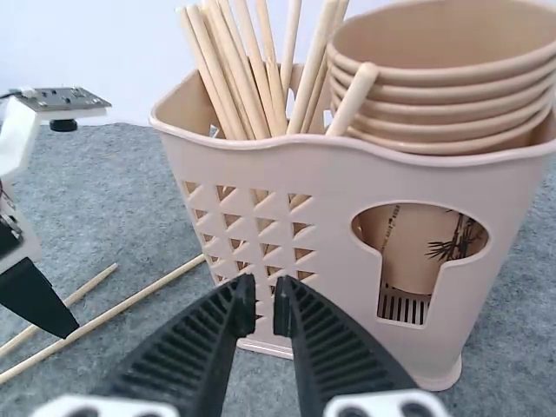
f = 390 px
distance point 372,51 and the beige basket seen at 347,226 72 mm
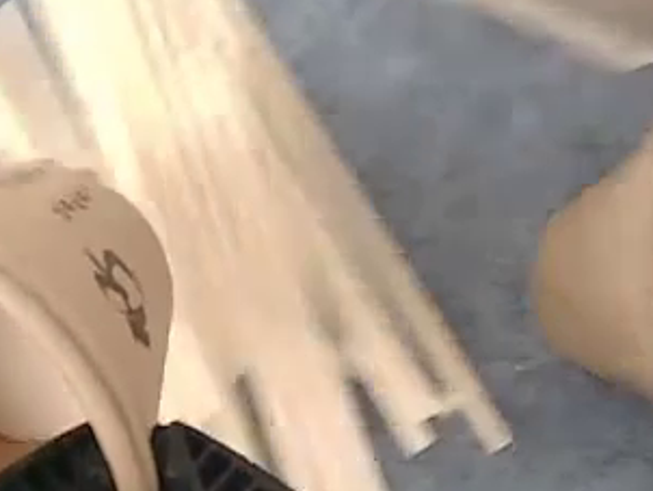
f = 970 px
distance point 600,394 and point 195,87 141 mm
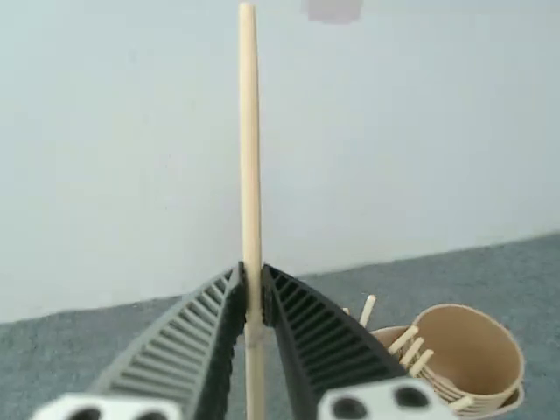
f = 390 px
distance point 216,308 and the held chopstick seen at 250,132 57 mm
